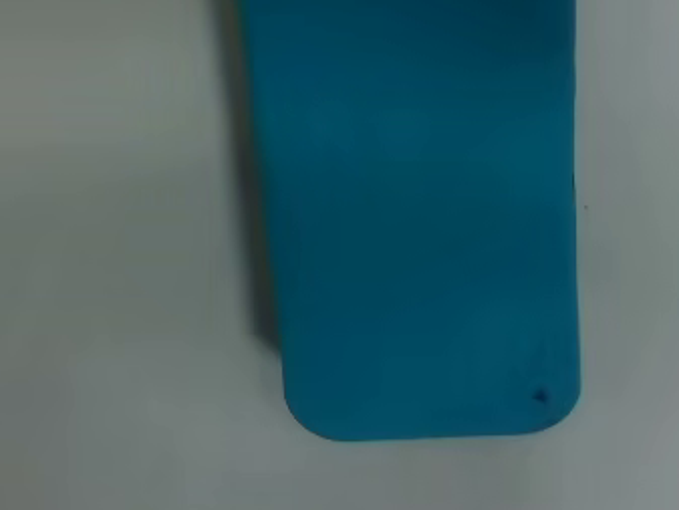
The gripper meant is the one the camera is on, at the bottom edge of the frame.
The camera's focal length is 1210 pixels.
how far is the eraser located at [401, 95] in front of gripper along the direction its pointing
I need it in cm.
7.8 centimetres.

